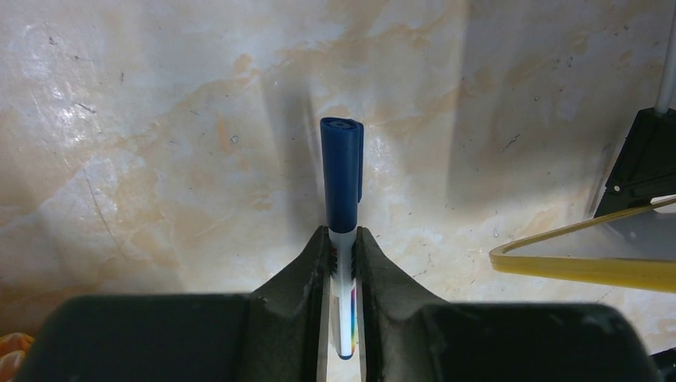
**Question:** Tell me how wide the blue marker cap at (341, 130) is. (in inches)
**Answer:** Approximately 0.5 in.

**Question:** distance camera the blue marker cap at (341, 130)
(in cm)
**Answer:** Approximately 9.8 cm.

